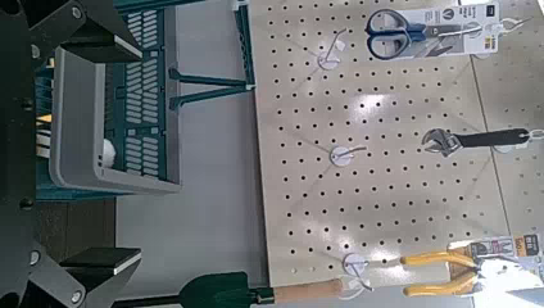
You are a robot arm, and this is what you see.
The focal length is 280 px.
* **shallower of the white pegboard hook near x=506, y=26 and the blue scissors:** blue scissors
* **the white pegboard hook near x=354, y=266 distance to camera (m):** 0.438
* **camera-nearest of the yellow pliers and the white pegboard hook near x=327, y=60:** yellow pliers
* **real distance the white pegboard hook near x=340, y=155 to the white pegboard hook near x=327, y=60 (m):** 0.174
